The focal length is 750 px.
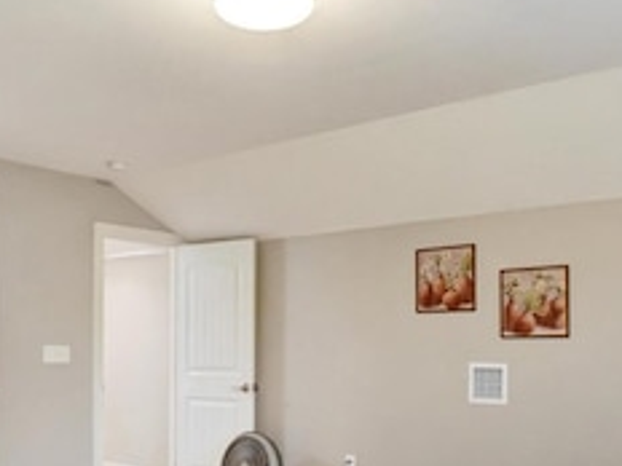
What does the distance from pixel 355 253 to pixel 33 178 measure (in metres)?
2.26

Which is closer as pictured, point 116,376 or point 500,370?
point 500,370

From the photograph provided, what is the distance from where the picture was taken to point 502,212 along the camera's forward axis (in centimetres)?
470

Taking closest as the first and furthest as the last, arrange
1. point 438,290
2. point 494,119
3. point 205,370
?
point 494,119, point 438,290, point 205,370

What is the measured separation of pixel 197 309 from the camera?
591 cm

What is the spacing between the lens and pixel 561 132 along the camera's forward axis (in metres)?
4.02

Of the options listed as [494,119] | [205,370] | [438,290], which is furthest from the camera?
[205,370]

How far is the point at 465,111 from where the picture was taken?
405 centimetres

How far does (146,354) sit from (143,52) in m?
3.86

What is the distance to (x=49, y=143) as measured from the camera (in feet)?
15.0

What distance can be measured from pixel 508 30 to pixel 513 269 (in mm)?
1877

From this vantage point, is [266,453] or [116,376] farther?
[116,376]

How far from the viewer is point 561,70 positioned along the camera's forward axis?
11.6 ft

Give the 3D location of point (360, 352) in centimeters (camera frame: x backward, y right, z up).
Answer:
(-517, 34, -86)

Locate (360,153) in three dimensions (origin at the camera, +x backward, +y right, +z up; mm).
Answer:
(-4623, 281, 432)

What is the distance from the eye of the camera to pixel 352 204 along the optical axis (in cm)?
509

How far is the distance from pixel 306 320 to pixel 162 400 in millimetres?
1734

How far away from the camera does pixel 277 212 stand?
5.41 meters

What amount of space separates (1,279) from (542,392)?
3.49m

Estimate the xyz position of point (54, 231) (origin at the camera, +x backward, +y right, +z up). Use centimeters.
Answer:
(-516, -178, -2)

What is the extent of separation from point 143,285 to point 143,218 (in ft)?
3.47

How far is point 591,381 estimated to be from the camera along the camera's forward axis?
4.26 meters

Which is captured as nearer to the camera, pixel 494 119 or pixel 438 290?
pixel 494 119
